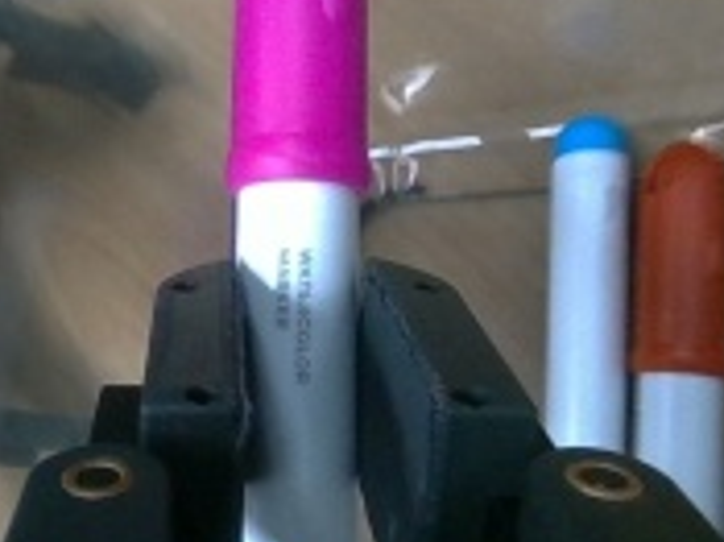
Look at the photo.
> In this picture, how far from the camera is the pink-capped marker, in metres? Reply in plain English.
Roughly 0.098 m from the viewpoint.
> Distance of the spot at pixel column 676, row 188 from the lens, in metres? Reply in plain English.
0.189 m or so.
